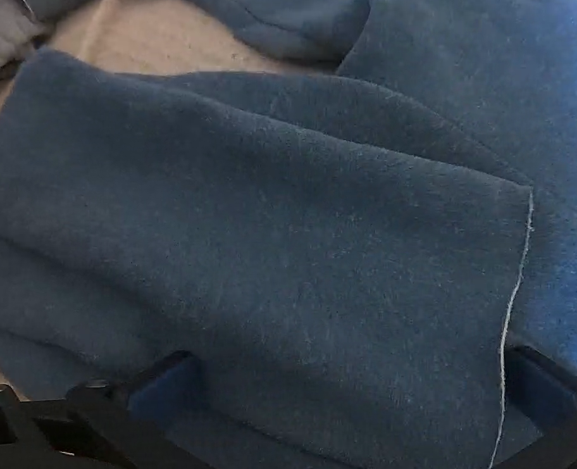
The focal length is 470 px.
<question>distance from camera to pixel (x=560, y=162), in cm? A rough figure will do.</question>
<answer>13 centimetres</answer>
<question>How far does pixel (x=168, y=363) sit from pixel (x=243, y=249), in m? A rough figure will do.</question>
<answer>0.04 metres</answer>
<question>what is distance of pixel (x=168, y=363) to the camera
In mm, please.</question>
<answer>107 millimetres</answer>
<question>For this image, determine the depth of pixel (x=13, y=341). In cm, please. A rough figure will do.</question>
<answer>15 centimetres</answer>
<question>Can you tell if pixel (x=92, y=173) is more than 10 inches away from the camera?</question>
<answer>No</answer>
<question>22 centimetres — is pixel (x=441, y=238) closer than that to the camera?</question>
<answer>Yes</answer>
